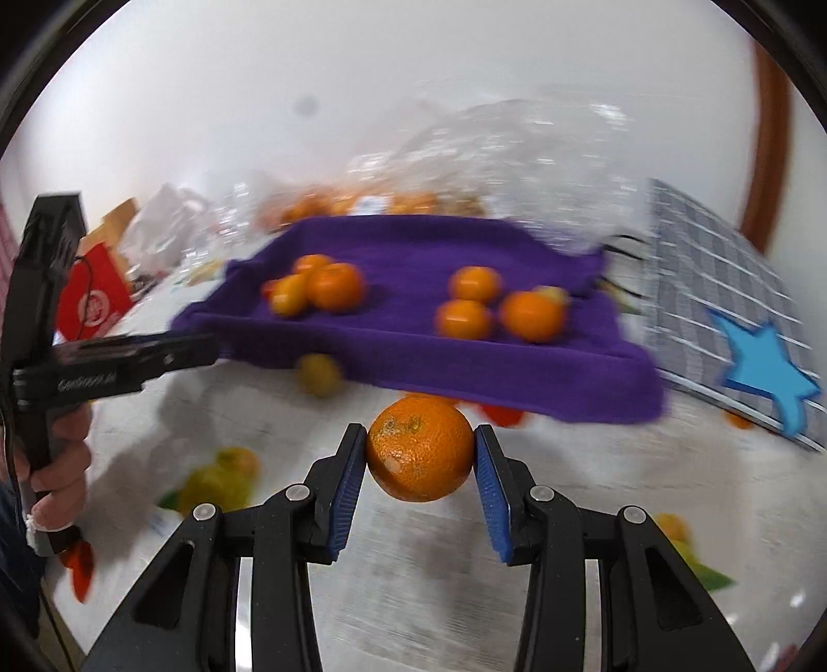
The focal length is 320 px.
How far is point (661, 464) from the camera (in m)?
0.138
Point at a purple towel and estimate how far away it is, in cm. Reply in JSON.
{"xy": [593, 376], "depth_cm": 15.5}
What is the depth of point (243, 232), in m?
0.388
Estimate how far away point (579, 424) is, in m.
0.169
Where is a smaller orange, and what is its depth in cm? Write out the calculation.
Location: (460, 318)
Edge pixels: (435, 316), (492, 322)
Apparent span = √((492 − 435)² + (322 − 316)²) = 57 px
Physical span ≈ 3.8 cm
Depth = focal length × physical span ÷ apparent span = 320 × 3.8 ÷ 57 = 21.3 cm
